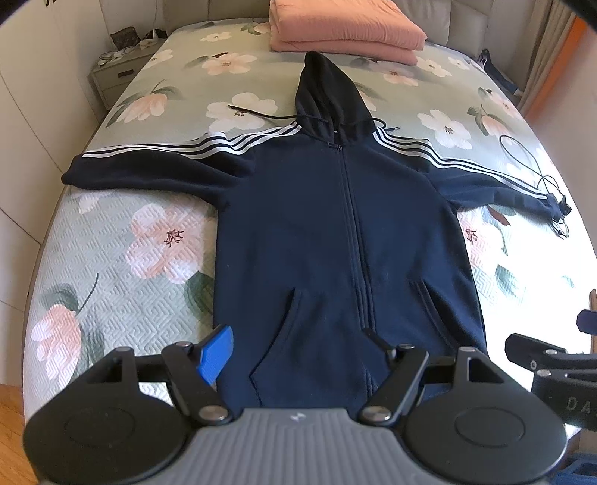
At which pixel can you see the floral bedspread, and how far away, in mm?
[122,268], 466 mm

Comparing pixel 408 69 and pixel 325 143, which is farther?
pixel 408 69

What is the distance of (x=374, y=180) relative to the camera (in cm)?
57.3

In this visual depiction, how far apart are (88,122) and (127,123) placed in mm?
1011

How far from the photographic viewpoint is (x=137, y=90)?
0.730m

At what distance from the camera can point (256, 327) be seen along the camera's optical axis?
432mm

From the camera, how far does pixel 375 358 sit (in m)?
0.423

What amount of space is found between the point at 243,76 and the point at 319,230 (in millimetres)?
646

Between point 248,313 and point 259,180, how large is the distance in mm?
274

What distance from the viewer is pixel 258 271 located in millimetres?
468

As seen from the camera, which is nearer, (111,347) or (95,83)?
(111,347)

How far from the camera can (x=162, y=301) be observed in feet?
1.464

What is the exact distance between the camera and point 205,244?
0.497m

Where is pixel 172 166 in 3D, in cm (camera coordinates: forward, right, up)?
(54.5, -27.0, 21.7)

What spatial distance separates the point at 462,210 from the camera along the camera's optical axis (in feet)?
1.852

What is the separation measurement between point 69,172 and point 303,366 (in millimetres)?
752

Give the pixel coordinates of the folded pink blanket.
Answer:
(347, 26)

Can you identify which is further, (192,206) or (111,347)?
(192,206)

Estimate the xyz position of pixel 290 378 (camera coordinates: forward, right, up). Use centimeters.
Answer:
(40.6, -0.8, -17.4)
